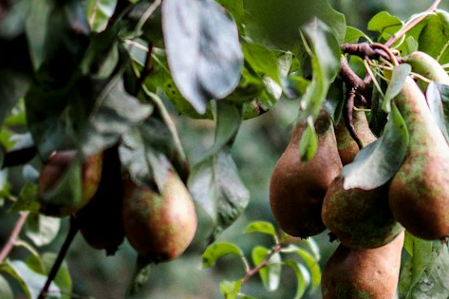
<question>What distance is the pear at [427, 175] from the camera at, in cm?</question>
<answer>Approx. 68.3 centimetres.</answer>
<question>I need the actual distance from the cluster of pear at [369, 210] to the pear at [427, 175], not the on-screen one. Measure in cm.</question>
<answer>Approx. 4.5 centimetres.</answer>
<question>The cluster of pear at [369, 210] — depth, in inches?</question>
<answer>Approx. 27.6 inches.</answer>
